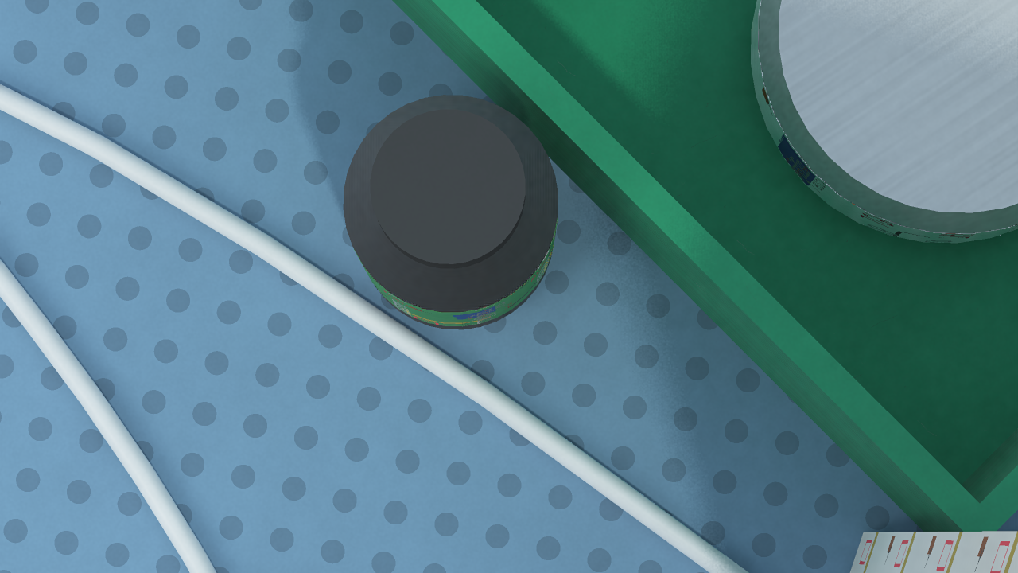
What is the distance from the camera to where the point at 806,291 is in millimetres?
841

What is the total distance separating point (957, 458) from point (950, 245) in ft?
0.15

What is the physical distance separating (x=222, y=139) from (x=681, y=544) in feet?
0.45

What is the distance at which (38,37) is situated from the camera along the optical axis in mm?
848

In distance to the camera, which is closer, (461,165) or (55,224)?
(461,165)

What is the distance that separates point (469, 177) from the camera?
73.5cm

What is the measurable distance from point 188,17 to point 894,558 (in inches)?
8.22

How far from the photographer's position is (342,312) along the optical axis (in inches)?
33.10

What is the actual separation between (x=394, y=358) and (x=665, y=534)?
71 millimetres

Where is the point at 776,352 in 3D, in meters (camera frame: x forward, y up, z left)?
(0.783, -0.014, -0.055)

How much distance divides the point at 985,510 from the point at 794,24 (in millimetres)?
115

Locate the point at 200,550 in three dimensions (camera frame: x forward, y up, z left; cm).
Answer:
(83.6, -5.8, 6.8)

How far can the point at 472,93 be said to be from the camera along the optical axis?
0.85 meters

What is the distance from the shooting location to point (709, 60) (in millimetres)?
844

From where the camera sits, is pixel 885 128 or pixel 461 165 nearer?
pixel 461 165

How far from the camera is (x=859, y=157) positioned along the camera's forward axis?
0.81 m

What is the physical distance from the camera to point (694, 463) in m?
0.84

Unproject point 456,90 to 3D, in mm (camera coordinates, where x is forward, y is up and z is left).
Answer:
(847, 44, 12)

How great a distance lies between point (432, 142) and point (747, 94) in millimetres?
129

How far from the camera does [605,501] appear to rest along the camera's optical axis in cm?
84.1
